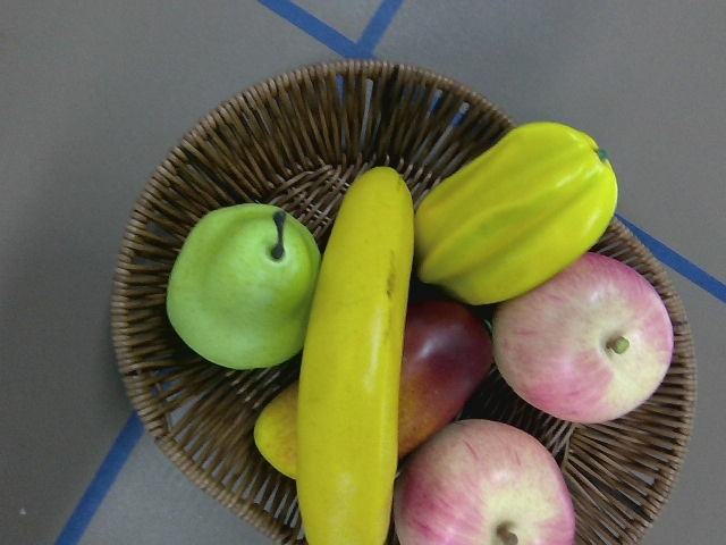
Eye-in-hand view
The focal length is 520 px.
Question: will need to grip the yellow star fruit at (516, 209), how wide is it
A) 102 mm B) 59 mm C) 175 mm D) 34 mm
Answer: B

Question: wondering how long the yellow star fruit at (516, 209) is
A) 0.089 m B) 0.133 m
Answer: A

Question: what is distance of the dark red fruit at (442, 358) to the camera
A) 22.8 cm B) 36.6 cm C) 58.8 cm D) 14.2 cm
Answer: A

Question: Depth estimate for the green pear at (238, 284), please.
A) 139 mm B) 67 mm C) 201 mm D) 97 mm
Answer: C

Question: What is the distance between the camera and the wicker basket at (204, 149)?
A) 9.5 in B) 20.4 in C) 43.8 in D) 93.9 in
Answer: A

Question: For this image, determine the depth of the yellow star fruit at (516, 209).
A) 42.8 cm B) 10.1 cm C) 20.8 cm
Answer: C

